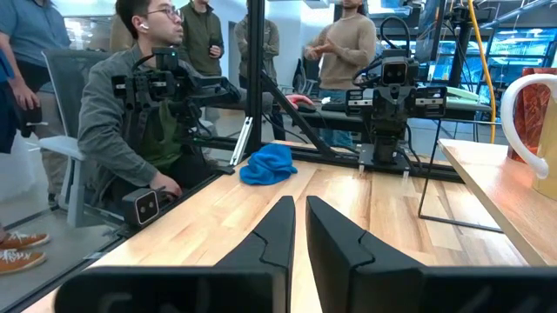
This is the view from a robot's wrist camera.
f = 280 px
Query: Report the depth value at the spot at pixel column 150, row 254. Round it.
Result: 0.36 m
Query: does the spot at pixel column 340, row 131 exceed 3 m in distance from the camera
Reply YES or NO.
Result: NO
Query: In this image, which is closer: the spot at pixel column 485, row 205 or the spot at pixel column 194, row 144?
Result: the spot at pixel column 485, row 205
Query: Which has the larger depth value, the spot at pixel column 473, row 104 or the spot at pixel column 276, row 180?
Result: the spot at pixel column 473, row 104
